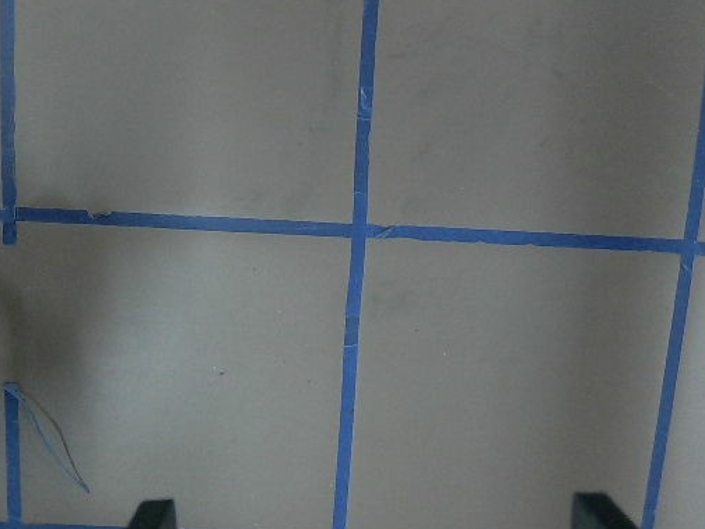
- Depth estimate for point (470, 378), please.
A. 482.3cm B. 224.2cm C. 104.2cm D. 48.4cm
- D
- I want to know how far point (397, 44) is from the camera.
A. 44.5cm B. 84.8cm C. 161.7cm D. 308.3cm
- A
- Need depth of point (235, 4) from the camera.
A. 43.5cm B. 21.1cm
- A
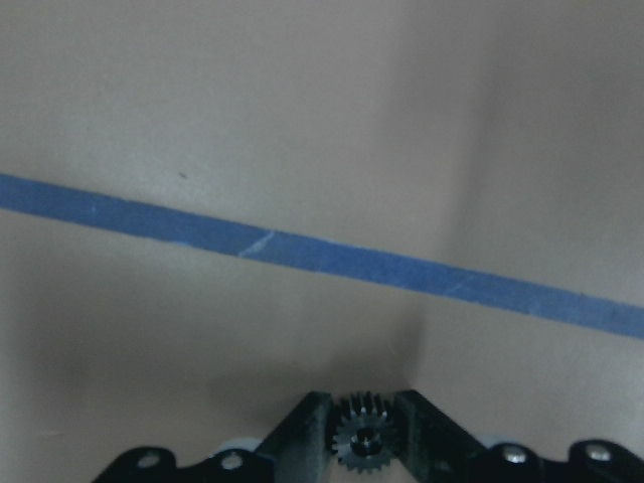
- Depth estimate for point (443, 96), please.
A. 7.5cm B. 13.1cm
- B
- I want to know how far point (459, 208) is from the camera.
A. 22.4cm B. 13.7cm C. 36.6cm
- B
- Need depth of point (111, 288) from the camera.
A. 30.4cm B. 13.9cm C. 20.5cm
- B
